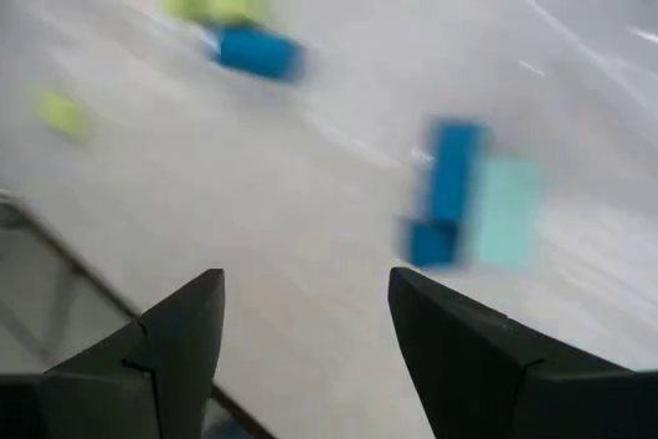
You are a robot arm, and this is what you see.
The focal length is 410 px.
The blue block @ (x=458, y=134) sits 195 mm from the gripper's fingertips.
